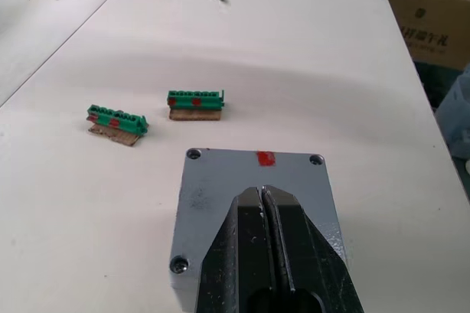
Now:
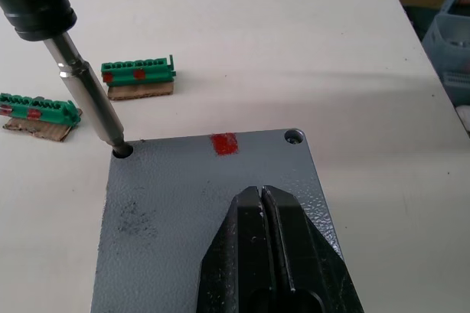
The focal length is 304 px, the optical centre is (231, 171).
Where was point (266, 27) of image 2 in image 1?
[300, 75]
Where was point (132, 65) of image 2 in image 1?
[191, 94]
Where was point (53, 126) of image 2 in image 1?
[125, 134]
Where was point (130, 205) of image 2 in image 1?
[198, 191]
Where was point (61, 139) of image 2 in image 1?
[131, 144]
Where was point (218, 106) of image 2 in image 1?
[255, 134]
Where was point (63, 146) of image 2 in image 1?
[132, 150]
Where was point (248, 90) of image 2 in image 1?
[280, 124]
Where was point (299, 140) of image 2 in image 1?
[319, 163]
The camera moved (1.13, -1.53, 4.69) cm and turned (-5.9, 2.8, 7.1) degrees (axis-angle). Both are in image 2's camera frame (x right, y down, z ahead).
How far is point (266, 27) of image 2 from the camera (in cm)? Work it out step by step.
In image 1: (300, 75)
Lens distortion: small
Corrected for the turn = (300, 75) rotated by (5.9, -2.8, -7.1) degrees = (272, 33)
Parallax in x = 272 − 266 = 6 px, too small to triangulate
Depth by eye ≈ 25.9 cm
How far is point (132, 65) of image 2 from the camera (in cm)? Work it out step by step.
In image 1: (191, 94)
Lens distortion: small
Corrected for the turn = (191, 94) rotated by (5.9, -2.8, -7.1) degrees = (163, 66)
Parallax in x = 163 − 132 = 31 px
Pixels from centre = 163 − 231 = -68 px
Depth = (focal length × move right − pixels from centre × move ahead) / parallax = (304 × 1.13 − (-68) × 4.69) / 31 = (343.52 − (-318.92)) / 31 = 662.44 / 31 = 21.4 cm
